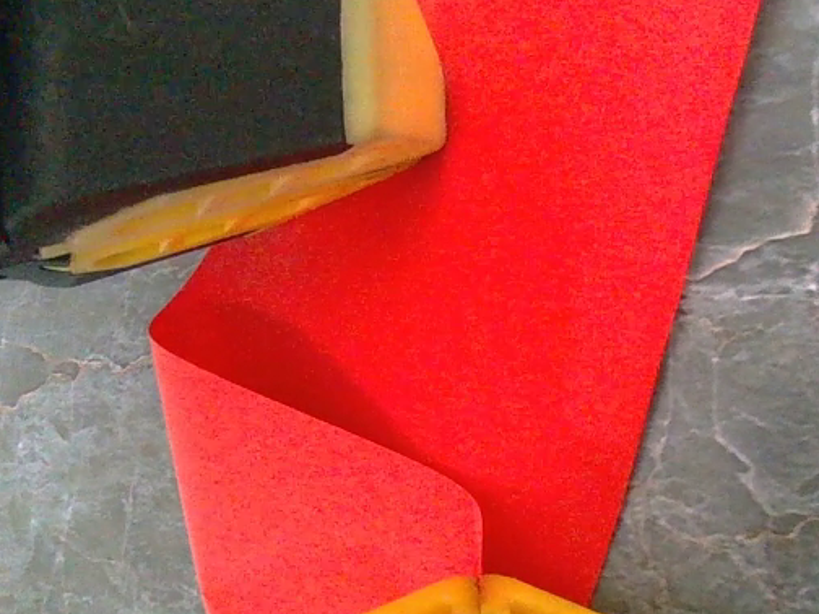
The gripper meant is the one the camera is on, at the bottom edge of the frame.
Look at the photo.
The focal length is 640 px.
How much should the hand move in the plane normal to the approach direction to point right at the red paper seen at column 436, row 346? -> Left: 0.8 cm and up: 3.1 cm.
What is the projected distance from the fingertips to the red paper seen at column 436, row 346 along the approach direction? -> 2.6 cm.
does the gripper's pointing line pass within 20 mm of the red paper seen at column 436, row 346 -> No.
